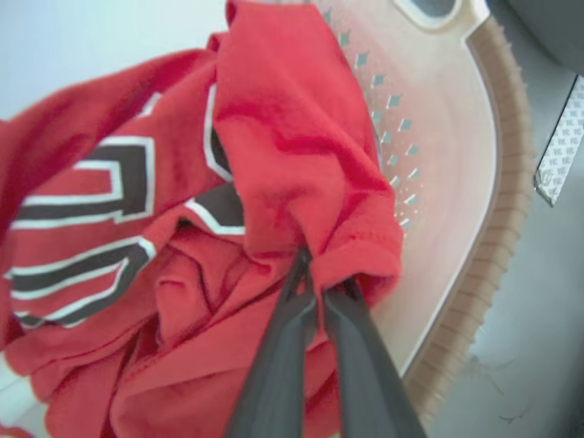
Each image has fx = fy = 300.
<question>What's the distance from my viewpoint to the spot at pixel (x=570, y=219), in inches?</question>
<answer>11.4</answer>
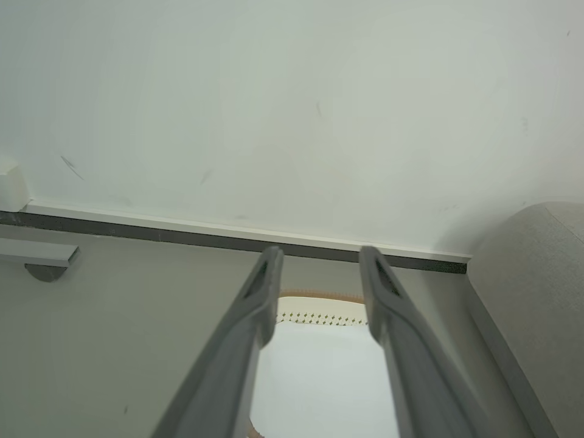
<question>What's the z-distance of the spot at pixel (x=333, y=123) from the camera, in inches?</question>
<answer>23.1</answer>
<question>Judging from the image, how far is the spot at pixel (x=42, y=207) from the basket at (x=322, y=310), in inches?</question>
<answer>25.4</answer>
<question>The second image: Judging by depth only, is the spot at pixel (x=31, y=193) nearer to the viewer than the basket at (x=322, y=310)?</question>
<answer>no</answer>
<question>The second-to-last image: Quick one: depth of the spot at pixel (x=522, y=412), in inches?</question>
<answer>10.0</answer>
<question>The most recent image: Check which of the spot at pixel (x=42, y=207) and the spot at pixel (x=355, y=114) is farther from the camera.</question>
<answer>spot at pixel (x=42, y=207)</answer>
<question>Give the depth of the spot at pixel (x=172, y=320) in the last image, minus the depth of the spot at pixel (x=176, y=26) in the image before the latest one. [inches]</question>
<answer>16.5</answer>
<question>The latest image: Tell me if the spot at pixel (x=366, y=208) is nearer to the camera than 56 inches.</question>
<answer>yes</answer>
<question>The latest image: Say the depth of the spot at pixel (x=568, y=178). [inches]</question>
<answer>26.0</answer>
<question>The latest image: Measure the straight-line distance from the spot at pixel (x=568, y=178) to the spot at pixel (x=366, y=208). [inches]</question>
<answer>19.5</answer>
